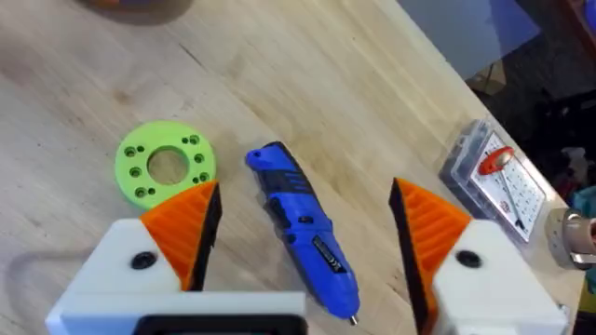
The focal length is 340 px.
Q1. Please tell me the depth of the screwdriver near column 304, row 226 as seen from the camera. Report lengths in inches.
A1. approx. 13.3 in

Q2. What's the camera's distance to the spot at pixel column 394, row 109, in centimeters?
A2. approx. 48.6 cm

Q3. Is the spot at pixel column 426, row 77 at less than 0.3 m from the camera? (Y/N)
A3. N

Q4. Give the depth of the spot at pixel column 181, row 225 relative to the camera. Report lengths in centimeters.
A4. approx. 14.5 cm

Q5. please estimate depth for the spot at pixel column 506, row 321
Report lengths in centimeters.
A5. approx. 9.4 cm

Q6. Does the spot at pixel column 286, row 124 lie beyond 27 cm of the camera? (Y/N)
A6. Y

